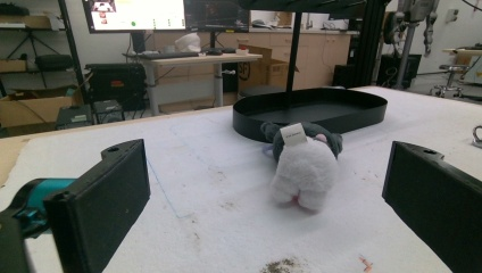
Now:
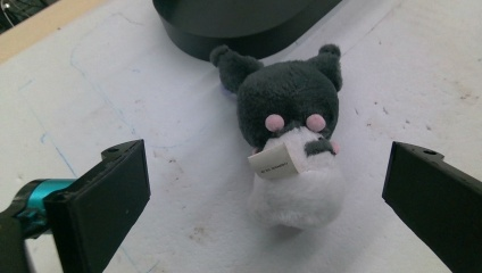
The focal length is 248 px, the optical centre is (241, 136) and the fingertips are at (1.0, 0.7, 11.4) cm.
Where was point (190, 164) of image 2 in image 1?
[232, 175]
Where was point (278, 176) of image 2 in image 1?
[295, 141]
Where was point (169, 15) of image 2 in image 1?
[242, 112]
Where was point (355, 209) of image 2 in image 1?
[351, 214]
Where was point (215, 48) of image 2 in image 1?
[264, 122]
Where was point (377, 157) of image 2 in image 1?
[370, 193]
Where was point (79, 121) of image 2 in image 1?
[164, 149]
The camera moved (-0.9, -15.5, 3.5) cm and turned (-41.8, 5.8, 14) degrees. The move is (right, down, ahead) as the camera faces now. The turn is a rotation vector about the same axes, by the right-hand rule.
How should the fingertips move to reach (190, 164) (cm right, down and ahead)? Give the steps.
Match in image 1: (232, 175)
Lens distortion: small
Corrected for the turn = (232, 175) rotated by (41.8, -5.8, -14) degrees = (188, -18)
Disparity in y = -18 - 164 = -182 px
Pixels from centre = -18 - 136 = -154 px
Depth = (focal length * move down - pixels from centre * move ahead) / disparity = (248 * (-15.5) - (-154) * 3.5) / (-182) = (-3844 - (-539)) / (-182) = -3305 / (-182) = 18.2 cm
Right of the camera = (x - centre x) * depth / focal length = (190 - 241) * 18.2 / 248 = -3.7 cm
Down from the camera = (y - centre y) * depth / focal length = (164 - 136) * 18.2 / 248 = 2.1 cm
Offset = (right, down, depth) - fingertips = (-3.7, 2.1, 18.2) - (1.0, 0.7, 11.4) = (-4.7, 1.4, 6.8) cm
Between the fingers? no
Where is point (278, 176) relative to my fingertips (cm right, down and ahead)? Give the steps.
Match in image 1: (295, 141)
Lens distortion: small
Corrected for the turn = (295, 141) rotated by (41.8, -5.8, -14) degrees = (253, -89)
Disparity in y = -89 - 176 = -265 px
Pixels from centre = -89 - 136 = -225 px
Depth = (focal length * move down - pixels from centre * move ahead) / disparity = (248 * (-15.5) - (-225) * 3.5) / (-265) = (-3844 - (-787.5)) / (-265) = -3056.5 / (-265) = 11.5 cm
Right of the camera = (x - centre x) * depth / focal length = (278 - 241) * 11.5 / 248 = 1.7 cm
Down from the camera = (y - centre y) * depth / focal length = (176 - 136) * 11.5 / 248 = 1.9 cm
Offset = (right, down, depth) - fingertips = (1.7, 1.9, 11.5) - (1.0, 0.7, 11.4) = (0.7, 1.2, 0.1) cm
Between the fingers? maybe
